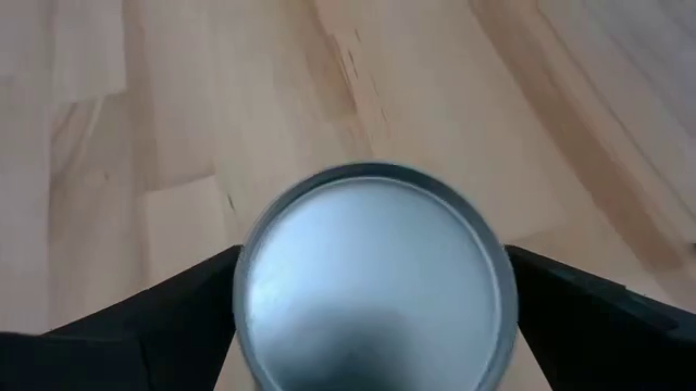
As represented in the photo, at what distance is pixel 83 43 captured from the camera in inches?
9.61

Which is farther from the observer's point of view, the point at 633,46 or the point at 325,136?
the point at 633,46

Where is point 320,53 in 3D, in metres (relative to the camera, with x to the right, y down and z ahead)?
(-0.018, -0.100, 0.245)

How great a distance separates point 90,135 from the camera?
215mm

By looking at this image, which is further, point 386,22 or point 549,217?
point 386,22

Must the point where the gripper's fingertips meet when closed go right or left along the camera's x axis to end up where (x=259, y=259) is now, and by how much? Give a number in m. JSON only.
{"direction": "left", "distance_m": 0.032}

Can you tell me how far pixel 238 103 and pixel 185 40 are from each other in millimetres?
70

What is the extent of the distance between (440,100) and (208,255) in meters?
0.17

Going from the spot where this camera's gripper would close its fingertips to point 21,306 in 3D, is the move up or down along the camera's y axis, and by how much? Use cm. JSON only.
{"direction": "down", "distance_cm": 3.6}

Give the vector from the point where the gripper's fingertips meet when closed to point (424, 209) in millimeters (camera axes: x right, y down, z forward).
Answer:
(10, -15, -16)

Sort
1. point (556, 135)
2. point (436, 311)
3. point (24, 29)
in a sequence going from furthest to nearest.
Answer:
point (24, 29) → point (556, 135) → point (436, 311)

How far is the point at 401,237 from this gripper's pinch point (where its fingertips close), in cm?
2.1

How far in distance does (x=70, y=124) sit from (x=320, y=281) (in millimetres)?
221

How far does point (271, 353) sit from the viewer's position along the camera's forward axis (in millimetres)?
79

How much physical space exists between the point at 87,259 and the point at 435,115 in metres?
0.22

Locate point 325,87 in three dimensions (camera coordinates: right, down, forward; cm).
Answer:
(-1.4, -7.3, 23.3)

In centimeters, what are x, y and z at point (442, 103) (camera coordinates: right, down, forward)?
(6.2, -6.1, 23.0)

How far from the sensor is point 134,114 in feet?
0.73

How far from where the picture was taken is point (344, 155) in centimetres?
21.3

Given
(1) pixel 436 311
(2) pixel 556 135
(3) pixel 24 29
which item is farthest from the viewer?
(3) pixel 24 29

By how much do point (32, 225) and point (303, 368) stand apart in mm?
199

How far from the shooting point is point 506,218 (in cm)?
20.4

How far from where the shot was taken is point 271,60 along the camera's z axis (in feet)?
0.79

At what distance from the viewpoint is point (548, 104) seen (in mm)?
232

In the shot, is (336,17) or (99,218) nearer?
(99,218)

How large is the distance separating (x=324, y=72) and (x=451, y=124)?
0.09m

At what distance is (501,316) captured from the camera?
8.5cm
